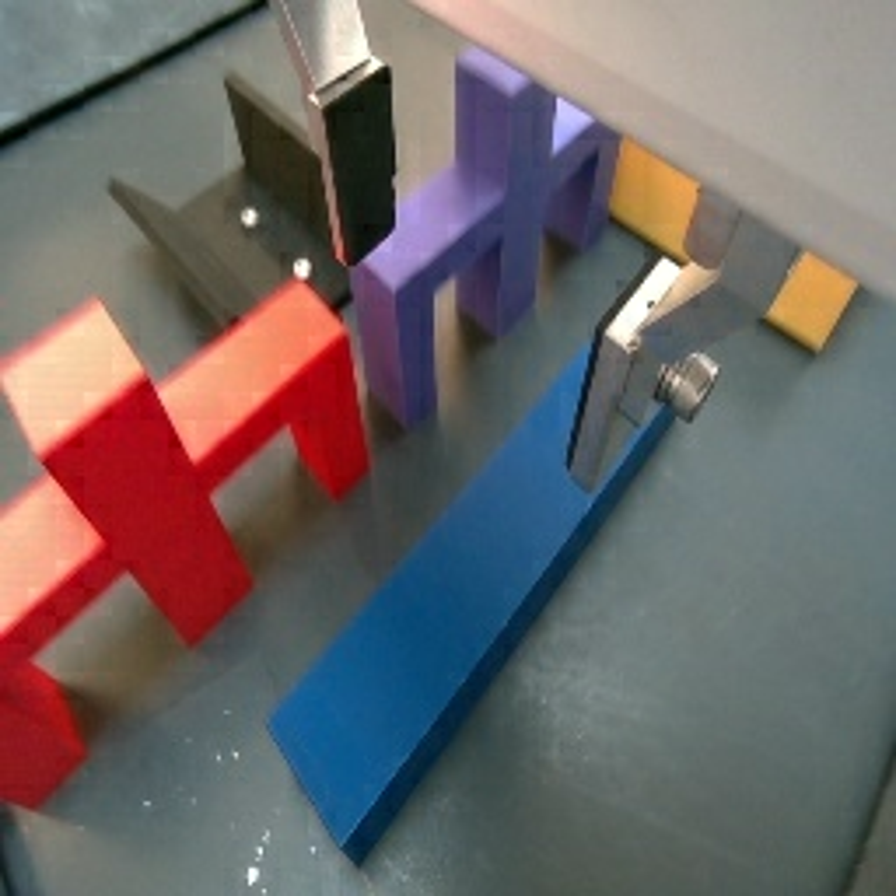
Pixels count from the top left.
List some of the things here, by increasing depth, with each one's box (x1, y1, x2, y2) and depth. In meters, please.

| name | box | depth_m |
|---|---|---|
| red plastic block | [4, 301, 252, 644] | 0.141 |
| blue rectangular block | [270, 354, 672, 861] | 0.167 |
| red plastic block | [0, 665, 88, 808] | 0.177 |
| red plastic block | [161, 280, 368, 497] | 0.190 |
| purple plastic block | [350, 49, 620, 427] | 0.231 |
| yellow block | [609, 140, 858, 350] | 0.297 |
| black metal bracket | [108, 74, 350, 326] | 0.320 |

